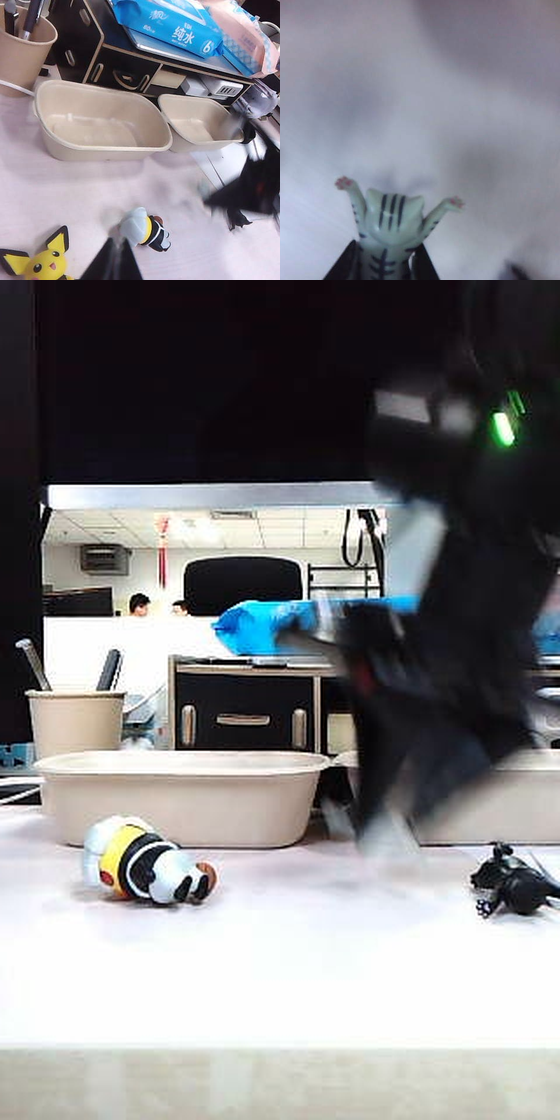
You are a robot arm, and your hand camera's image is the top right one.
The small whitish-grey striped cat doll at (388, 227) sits 0.08 m from the camera.
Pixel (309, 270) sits 0.15 m from the camera.
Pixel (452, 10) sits 0.11 m from the camera.
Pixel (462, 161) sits 0.12 m from the camera.
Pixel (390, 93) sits 0.12 m from the camera.
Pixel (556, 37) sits 0.11 m from the camera.
